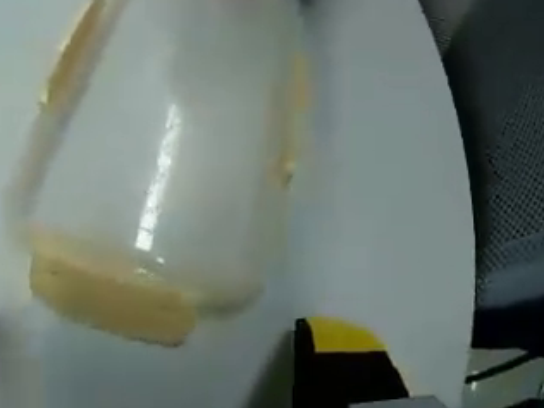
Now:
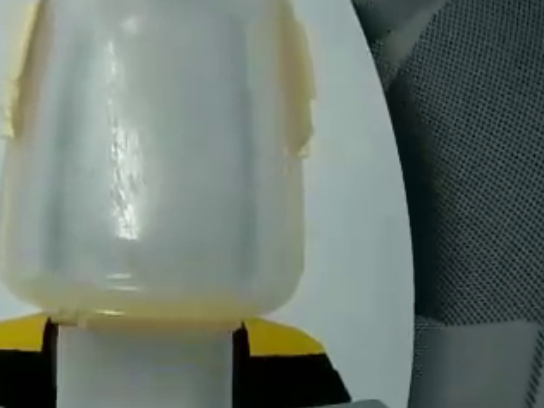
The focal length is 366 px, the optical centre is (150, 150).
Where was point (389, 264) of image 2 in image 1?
[403, 1]
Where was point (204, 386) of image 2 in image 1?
out of view
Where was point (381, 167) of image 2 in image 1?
out of view
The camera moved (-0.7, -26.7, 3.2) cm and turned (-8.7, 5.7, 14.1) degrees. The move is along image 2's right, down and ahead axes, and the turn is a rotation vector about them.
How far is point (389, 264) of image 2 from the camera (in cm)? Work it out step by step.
In image 1: (403, 1)
Lens distortion: too large to triangulate
Depth by eye ~ 18.4 cm
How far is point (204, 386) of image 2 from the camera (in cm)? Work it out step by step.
In image 1: out of view, so can't triangulate
Depth by eye ~ 16.3 cm
